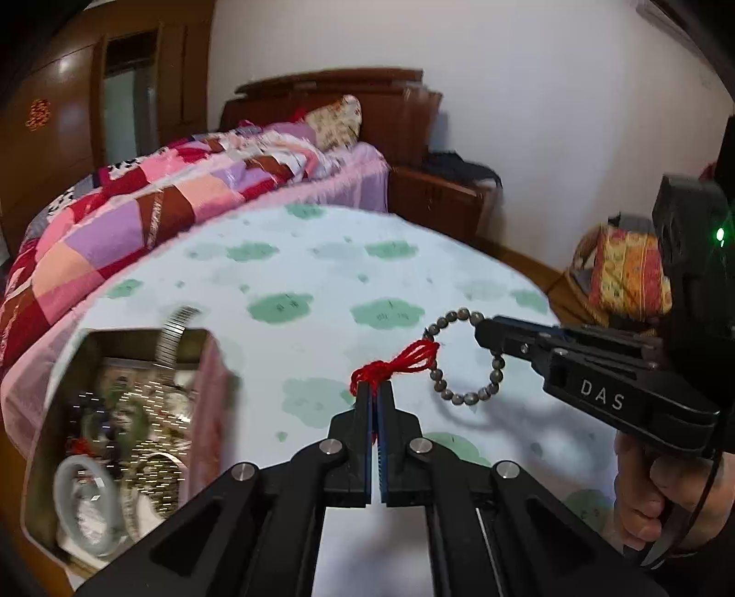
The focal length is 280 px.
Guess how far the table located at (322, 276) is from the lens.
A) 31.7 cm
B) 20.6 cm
A
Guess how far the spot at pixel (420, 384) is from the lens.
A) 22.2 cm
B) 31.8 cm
A
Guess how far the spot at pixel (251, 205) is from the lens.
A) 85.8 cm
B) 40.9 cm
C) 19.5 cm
A
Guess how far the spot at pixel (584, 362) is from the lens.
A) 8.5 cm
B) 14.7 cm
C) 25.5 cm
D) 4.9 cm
A
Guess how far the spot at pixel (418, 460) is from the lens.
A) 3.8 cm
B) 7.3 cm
B
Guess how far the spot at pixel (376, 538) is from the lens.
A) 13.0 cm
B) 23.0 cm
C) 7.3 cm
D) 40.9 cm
A
